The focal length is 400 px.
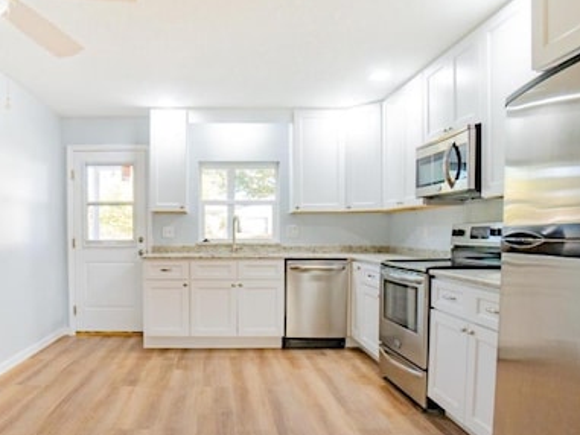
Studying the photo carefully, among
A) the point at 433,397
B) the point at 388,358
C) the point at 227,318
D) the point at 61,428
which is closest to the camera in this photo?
the point at 61,428

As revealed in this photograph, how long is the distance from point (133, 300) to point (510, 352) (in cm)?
375

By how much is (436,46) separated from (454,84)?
32cm

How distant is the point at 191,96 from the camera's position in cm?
388

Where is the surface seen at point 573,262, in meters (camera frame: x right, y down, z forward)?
(0.83, 0.15, 1.38)

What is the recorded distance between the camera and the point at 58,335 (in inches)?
154

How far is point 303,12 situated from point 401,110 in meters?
1.61

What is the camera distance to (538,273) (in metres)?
1.51

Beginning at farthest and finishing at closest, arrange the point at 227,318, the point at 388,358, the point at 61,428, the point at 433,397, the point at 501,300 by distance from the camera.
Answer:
the point at 227,318, the point at 388,358, the point at 433,397, the point at 61,428, the point at 501,300

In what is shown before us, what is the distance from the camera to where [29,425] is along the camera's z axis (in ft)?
6.62

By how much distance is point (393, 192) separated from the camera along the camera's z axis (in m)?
3.91

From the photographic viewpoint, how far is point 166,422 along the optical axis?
7.25 ft

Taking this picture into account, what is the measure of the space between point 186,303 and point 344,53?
2.53 meters

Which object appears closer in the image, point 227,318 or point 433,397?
point 433,397

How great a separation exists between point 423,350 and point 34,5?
312 centimetres

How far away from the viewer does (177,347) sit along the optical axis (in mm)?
3781

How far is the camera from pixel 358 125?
14.4 feet

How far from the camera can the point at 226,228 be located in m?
4.62

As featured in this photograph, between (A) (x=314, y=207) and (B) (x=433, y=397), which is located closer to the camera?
(B) (x=433, y=397)

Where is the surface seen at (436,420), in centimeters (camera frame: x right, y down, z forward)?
(86, 125, 253)

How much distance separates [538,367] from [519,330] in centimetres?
14

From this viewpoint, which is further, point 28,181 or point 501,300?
point 28,181

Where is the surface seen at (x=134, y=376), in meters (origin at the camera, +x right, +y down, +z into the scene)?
(-1.24, 1.27, 2.94)
